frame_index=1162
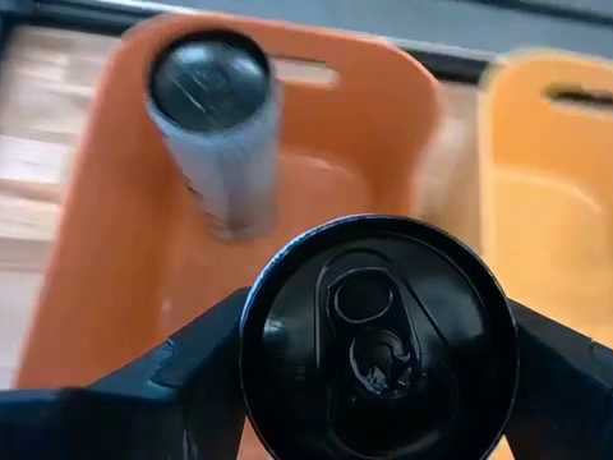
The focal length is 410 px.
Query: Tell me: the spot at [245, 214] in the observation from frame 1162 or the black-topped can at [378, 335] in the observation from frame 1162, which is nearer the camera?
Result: black-topped can at [378, 335] in the observation from frame 1162
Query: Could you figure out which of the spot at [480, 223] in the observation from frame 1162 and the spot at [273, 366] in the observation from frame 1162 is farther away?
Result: spot at [480, 223] in the observation from frame 1162
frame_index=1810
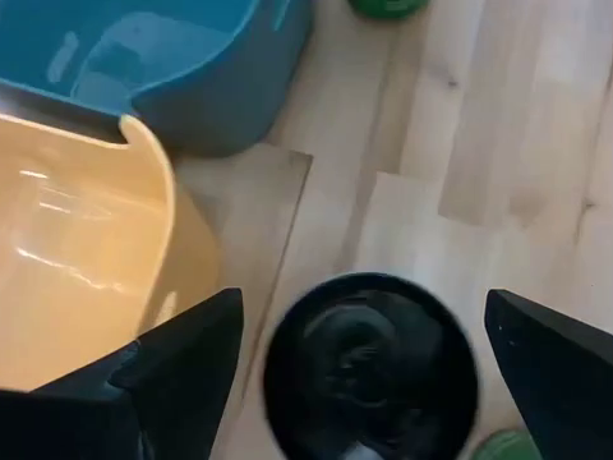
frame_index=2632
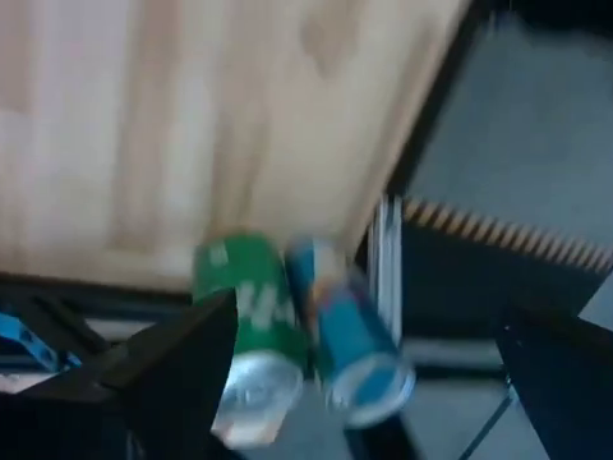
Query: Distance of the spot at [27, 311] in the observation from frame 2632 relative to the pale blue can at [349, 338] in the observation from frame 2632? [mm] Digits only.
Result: 202
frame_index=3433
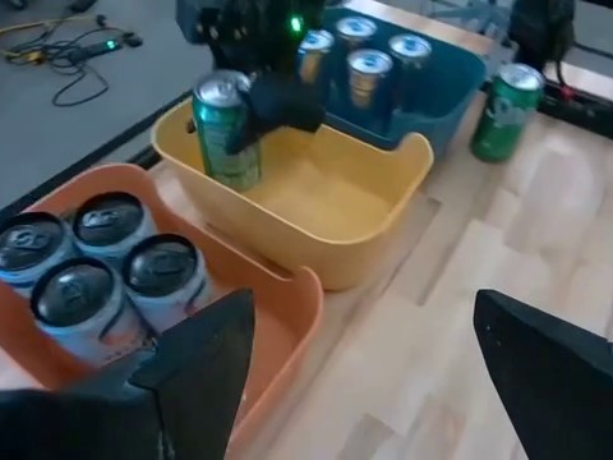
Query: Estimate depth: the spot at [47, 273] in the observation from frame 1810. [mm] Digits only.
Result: 274
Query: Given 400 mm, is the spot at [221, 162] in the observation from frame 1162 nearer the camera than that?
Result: Yes
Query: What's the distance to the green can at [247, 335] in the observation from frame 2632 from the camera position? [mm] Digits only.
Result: 226
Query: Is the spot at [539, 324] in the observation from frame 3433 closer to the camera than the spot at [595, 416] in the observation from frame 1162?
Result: No
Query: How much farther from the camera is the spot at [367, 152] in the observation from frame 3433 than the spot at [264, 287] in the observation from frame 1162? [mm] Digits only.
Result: 414
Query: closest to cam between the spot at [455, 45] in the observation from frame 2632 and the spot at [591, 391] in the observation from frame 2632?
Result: spot at [591, 391] in the observation from frame 2632
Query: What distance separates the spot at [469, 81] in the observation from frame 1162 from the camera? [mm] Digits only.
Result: 373
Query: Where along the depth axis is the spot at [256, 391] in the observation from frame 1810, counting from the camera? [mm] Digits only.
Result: 249
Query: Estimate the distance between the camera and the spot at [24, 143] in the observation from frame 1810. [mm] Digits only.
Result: 247
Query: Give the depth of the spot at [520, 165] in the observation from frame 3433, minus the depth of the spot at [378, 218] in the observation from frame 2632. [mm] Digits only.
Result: 259
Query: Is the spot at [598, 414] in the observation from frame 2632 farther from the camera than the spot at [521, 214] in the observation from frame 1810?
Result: No
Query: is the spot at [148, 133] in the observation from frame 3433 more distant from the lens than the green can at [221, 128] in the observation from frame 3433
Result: Yes
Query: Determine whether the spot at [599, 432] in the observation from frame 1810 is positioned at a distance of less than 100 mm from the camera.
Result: Yes
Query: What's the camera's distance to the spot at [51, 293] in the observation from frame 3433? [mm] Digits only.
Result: 284
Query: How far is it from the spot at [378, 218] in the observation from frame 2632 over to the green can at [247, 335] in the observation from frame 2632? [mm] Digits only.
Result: 149
